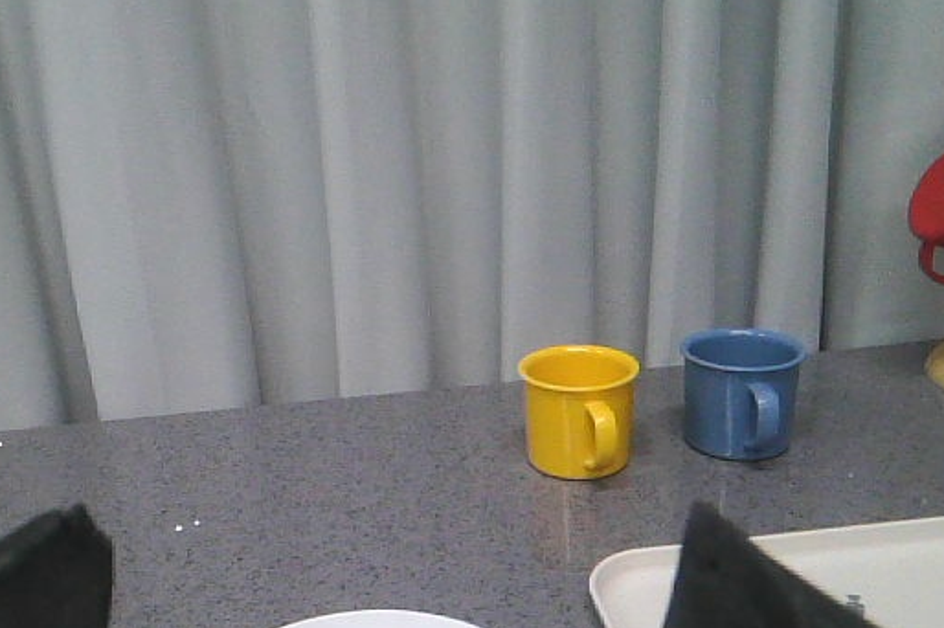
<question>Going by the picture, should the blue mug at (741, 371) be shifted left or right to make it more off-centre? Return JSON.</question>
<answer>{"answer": "right"}</answer>
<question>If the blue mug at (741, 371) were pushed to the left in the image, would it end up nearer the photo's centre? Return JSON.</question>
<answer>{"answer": "yes"}</answer>
